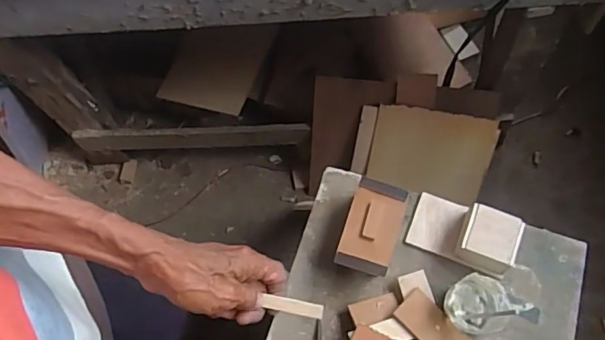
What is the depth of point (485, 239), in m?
0.58
